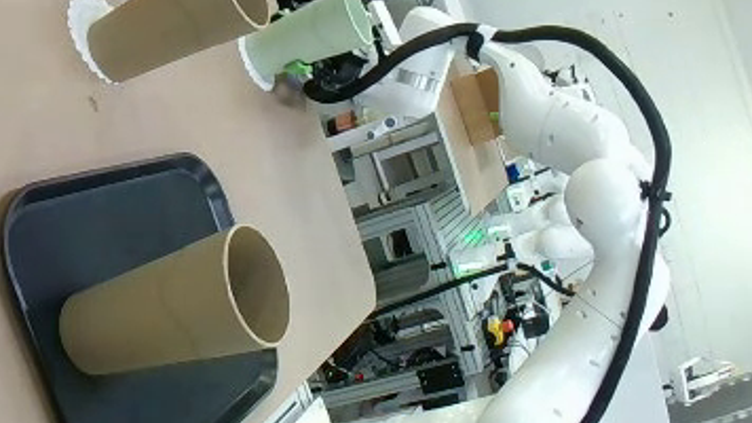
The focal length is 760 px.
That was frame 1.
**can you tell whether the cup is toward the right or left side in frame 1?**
left

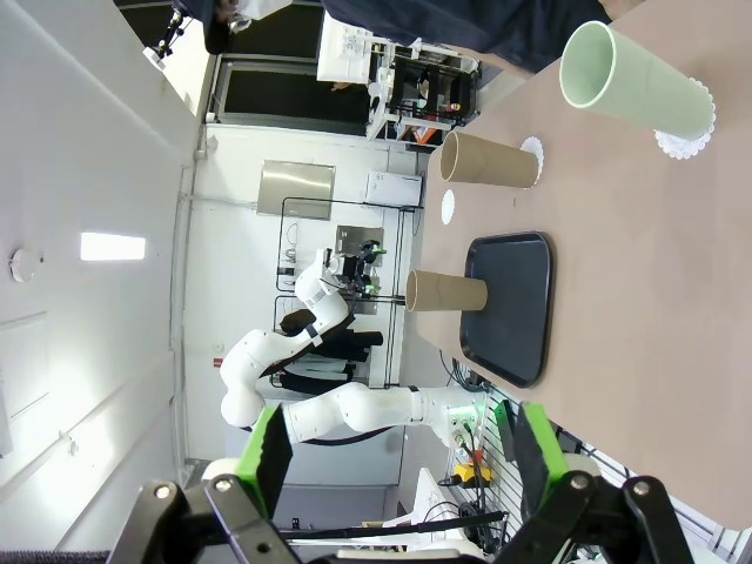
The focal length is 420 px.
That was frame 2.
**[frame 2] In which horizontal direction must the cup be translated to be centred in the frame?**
left

